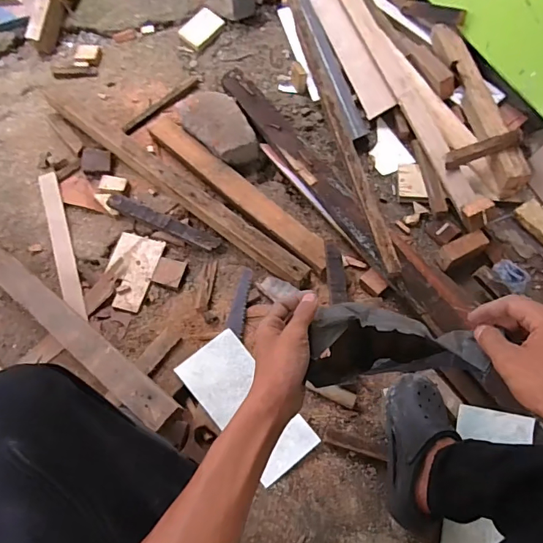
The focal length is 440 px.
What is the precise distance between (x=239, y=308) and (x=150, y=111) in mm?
623

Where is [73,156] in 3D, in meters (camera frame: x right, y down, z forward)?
(-0.469, -0.263, 1.170)

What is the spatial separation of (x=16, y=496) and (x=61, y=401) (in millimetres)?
76

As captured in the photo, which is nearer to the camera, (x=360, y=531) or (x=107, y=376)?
(x=360, y=531)

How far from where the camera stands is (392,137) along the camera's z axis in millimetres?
1149

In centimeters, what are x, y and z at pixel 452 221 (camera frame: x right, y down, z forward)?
(41.8, -10.7, 99.8)

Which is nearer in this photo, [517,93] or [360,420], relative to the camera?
[360,420]

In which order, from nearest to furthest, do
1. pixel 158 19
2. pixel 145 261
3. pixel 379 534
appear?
1. pixel 379 534
2. pixel 145 261
3. pixel 158 19

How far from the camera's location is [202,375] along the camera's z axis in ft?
2.806

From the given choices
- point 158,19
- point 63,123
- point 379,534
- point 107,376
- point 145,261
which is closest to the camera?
point 379,534

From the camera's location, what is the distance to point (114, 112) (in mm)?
1244

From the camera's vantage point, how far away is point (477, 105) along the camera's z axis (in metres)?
1.074

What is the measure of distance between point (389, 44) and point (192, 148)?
0.571 meters

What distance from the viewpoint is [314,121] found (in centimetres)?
120.2

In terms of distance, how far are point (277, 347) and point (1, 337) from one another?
0.786 metres

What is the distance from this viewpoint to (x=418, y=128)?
1068 millimetres

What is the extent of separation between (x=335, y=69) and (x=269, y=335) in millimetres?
957

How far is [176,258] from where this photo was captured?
1.042m

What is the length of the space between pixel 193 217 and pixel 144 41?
613mm

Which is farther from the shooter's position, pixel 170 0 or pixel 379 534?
pixel 170 0

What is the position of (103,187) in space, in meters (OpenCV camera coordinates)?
(-0.381, -0.182, 1.103)

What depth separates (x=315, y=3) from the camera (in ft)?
4.391

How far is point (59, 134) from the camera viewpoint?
1211 millimetres
